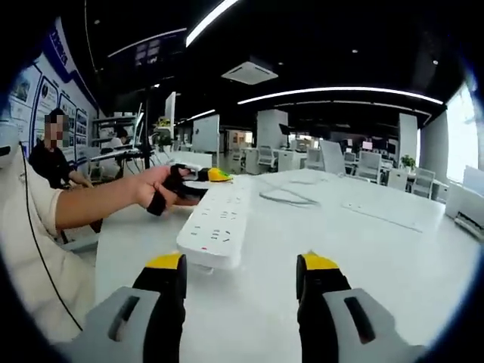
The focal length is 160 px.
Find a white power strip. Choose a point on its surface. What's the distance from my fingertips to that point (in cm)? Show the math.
Where the fingertips would meet: pixel (254, 249), depth ≈ 12.8 cm
White power strip: pixel (215, 221), depth ≈ 17.0 cm
Forward = object depth - fingertip depth = 17.0 - 12.8 = 4.2 cm
Right of the fingertips ≈ -3.9 cm
Down from the fingertips ≈ -1.5 cm
Total distance = sqrt(forward^2 + right^2 + down^2) = sqrt(4.2^2 + (-3.9)^2 + (-1.5)^2) = 5.9 cm
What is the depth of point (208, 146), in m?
2.563
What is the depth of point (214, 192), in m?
0.255
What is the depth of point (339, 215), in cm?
35.4
